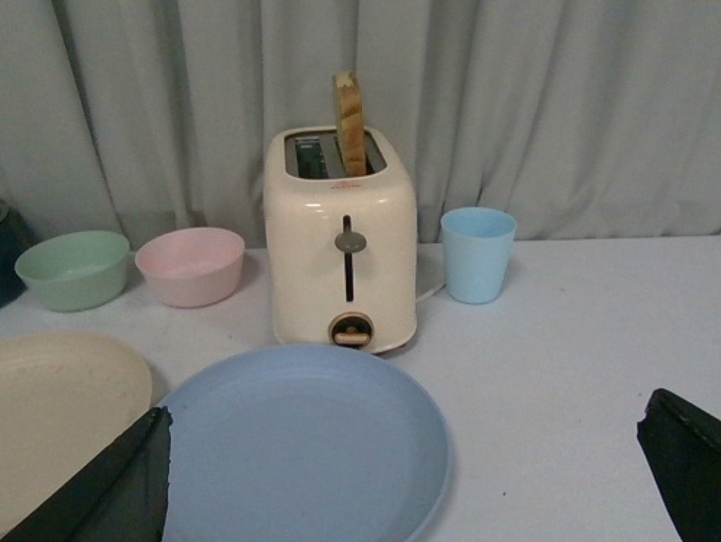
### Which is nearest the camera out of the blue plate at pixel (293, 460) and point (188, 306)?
blue plate at pixel (293, 460)

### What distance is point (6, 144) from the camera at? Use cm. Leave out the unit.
62.0

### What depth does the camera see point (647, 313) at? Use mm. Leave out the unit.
604

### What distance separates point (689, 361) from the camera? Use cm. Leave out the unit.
53.8

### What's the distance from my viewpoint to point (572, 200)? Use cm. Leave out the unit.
69.8

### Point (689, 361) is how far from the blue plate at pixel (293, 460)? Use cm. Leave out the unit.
37.6

